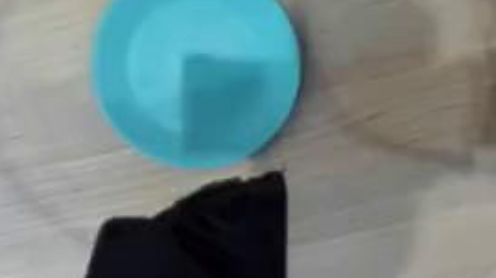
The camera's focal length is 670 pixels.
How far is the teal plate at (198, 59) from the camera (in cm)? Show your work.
True span ≈ 11.3 cm
Edge pixels: (93, 64), (299, 64)
Span in pixels = 299 − 93 = 206 px
Distance from the camera = focal length × true span / span in pixels = 670 × 11.3 / 206 = 36.8 cm
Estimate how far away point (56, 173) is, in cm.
38.6
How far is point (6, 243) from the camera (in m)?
0.392
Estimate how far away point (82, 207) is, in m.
0.391
